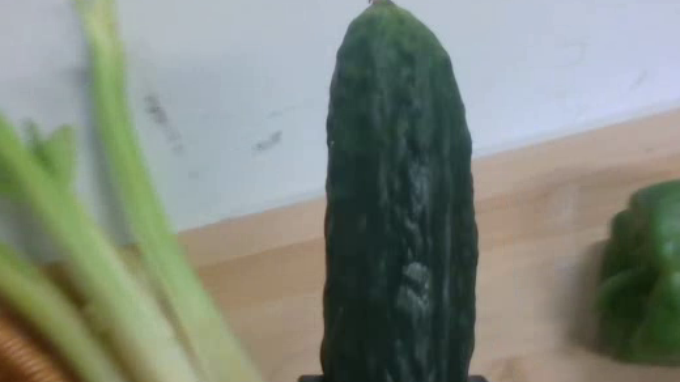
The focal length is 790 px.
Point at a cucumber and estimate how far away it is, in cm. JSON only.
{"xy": [399, 301], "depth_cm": 14.9}
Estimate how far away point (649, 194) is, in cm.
29.2
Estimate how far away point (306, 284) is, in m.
0.36
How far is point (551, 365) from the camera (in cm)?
33.2
